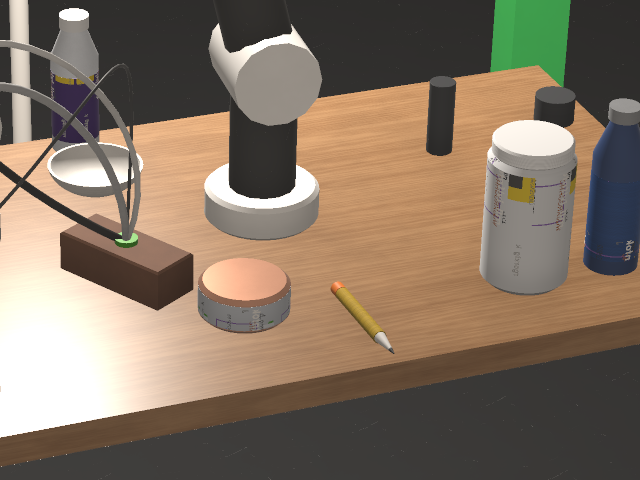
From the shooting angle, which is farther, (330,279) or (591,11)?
(591,11)

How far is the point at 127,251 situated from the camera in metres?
2.432

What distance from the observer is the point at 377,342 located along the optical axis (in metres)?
2.377

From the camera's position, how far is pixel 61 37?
263.4 centimetres

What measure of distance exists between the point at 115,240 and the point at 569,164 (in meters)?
0.424

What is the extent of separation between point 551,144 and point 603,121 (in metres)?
2.123

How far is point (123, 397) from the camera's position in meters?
2.292

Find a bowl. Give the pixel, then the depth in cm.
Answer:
(87,170), 264.6 cm

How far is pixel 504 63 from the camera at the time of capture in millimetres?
4399

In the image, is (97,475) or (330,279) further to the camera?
(97,475)

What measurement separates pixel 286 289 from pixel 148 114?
212.0 centimetres

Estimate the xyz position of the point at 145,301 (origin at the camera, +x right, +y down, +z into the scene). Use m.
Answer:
(-0.160, 0.056, 2.423)

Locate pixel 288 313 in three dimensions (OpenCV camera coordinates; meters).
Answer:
(-0.029, 0.067, 2.412)

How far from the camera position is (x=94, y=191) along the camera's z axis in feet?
8.460

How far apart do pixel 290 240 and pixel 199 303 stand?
17.1cm

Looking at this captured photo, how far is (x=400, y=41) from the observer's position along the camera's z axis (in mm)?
4774

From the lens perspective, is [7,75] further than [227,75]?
Yes

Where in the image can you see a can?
(244, 295)

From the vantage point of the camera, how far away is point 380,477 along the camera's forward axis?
3.556 metres
